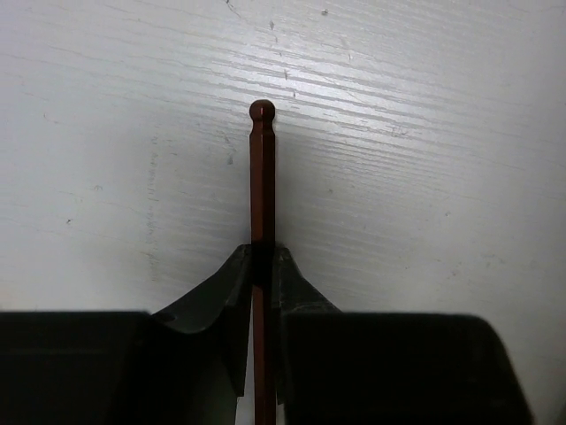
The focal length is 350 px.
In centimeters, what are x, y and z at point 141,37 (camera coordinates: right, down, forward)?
(-5.3, -7.0, 13.5)

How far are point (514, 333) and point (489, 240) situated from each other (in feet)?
0.155

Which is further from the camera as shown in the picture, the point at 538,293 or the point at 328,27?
the point at 538,293

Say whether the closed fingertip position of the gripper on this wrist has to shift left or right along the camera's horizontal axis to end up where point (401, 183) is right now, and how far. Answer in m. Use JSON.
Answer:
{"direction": "right", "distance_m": 0.057}

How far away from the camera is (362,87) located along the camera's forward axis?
13.6 cm

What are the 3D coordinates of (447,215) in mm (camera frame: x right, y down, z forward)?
(73, 0, 146)

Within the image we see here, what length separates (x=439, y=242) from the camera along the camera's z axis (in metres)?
0.149

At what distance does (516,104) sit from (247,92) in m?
0.107

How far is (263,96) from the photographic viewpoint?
0.138 metres

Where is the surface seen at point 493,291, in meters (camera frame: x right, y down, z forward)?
(0.097, 0.034, 0.153)

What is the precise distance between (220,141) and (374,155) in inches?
2.49

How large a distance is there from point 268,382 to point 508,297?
115 millimetres

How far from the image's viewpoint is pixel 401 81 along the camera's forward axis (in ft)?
0.444

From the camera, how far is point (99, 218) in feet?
0.497

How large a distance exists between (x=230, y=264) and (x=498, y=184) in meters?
0.114

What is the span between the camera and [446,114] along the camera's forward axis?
137 mm

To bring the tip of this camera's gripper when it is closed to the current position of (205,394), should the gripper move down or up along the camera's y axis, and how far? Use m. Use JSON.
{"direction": "down", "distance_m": 0.016}

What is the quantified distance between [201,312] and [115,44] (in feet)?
0.381

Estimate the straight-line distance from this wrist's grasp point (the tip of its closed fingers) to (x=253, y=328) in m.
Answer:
0.037

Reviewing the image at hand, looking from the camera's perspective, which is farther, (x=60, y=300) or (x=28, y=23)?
(x=60, y=300)

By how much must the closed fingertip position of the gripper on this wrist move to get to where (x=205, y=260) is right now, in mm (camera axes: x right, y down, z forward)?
(-26, 3, 4)

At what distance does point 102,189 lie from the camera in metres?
0.149

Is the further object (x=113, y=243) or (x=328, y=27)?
(x=113, y=243)

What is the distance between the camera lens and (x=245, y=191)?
14.7cm

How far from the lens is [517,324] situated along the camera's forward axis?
0.156 m
